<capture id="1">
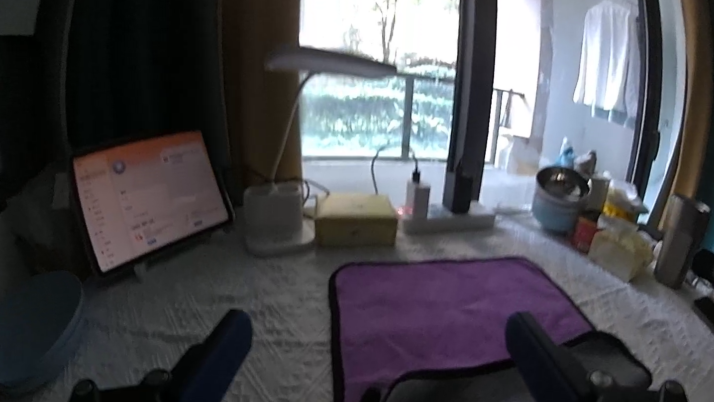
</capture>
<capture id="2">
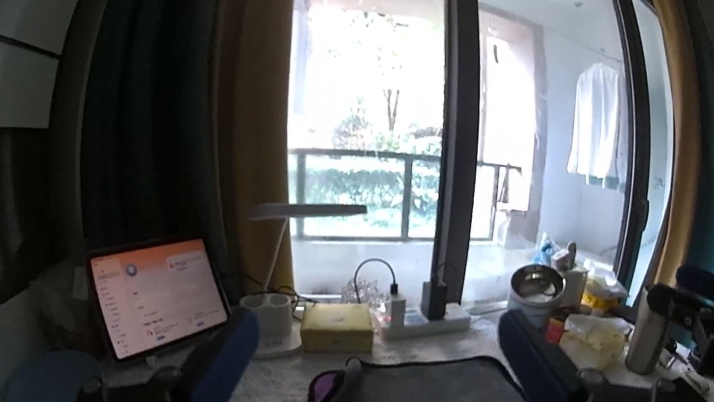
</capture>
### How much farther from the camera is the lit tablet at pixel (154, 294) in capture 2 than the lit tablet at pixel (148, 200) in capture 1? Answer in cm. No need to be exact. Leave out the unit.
5

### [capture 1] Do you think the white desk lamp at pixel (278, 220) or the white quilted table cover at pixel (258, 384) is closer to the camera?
white quilted table cover

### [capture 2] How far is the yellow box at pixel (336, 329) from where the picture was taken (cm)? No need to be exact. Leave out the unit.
47

